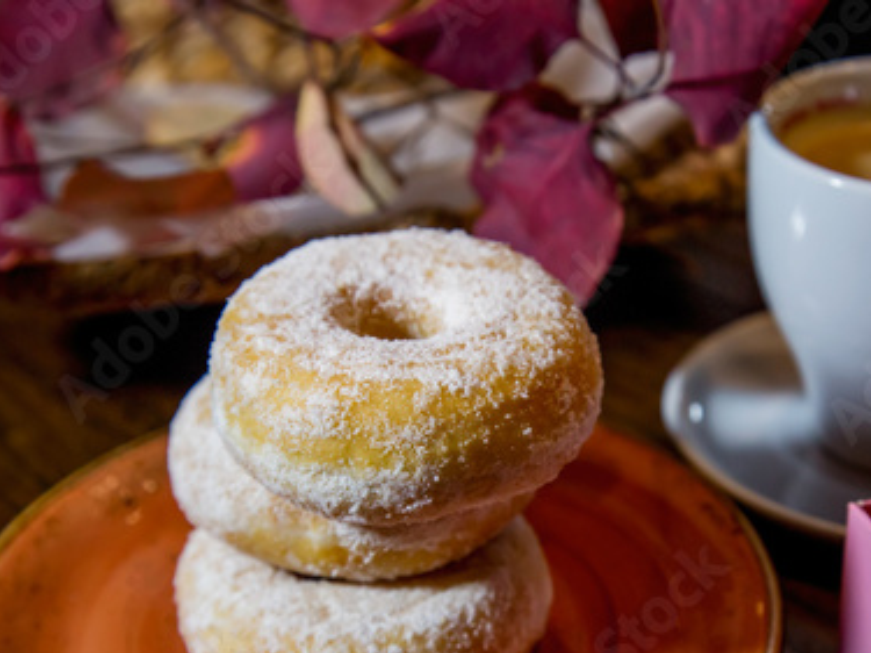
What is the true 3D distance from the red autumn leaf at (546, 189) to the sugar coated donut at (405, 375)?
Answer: 12.8cm
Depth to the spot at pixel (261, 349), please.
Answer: 35.4cm
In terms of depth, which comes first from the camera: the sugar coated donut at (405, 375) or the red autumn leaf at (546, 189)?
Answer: the sugar coated donut
